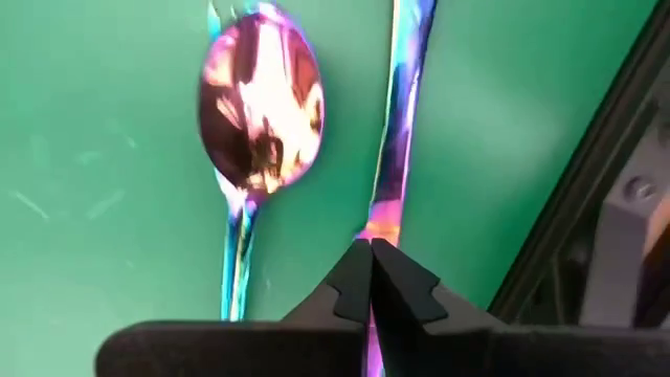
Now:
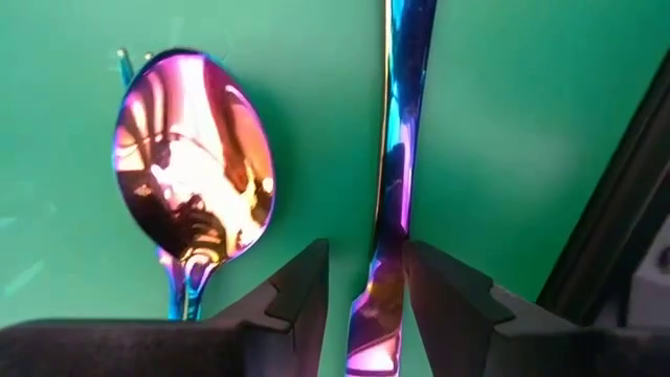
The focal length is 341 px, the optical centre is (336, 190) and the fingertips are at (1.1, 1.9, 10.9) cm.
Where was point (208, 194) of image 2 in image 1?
[275, 117]
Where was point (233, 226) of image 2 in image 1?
[292, 148]
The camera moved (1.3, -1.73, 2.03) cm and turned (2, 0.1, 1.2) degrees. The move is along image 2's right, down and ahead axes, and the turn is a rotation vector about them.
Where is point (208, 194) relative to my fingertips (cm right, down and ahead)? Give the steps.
In image 1: (275, 117)
Lens distortion: small
Without the rotation = (275, 117) rotated by (-2, -0.1, -1.2) degrees = (273, 131)
Parallax in x = 273 - 208 = 65 px
Pixels from centre = 273 - 336 = -63 px
Depth = (focal length * move right - pixels from centre * move ahead) / parallax = (341 * 1.3 - (-63) * 2.03) / 65 = (443.3 - (-127.89)) / 65 = 571.19 / 65 = 8.8 cm
Right of the camera = (x - centre x) * depth / focal length = (208 - 336) * 8.8 / 341 = -3.3 cm
Down from the camera = (y - centre y) * depth / focal length = (194 - 190) * 8.8 / 341 = 0.1 cm
From the fingertips = (right, down, depth) - fingertips = (-3.3, 0.1, 8.8) - (1.1, 1.9, 10.9) = (-4.4, -1.8, -2.1) cm
Would the fingertips close on that exact spot? no
